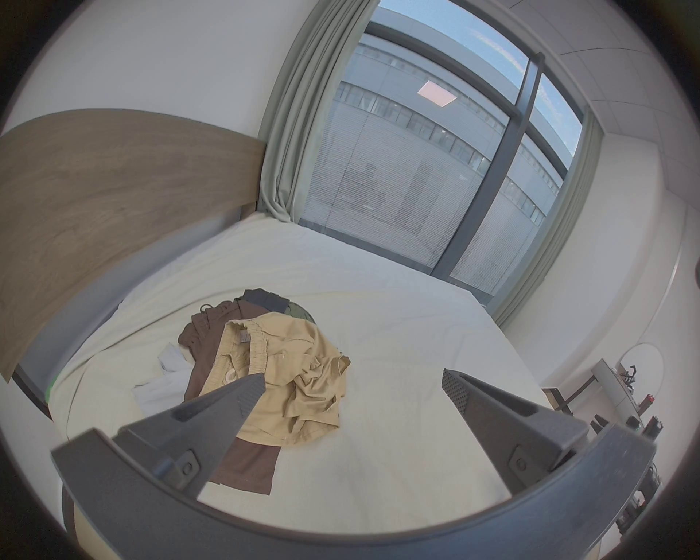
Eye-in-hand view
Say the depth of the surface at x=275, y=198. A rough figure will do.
111 cm
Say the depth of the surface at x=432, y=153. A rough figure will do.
116 cm
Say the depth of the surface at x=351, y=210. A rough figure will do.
137 cm
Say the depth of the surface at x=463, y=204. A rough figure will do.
136 cm
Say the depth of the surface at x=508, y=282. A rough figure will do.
149 cm
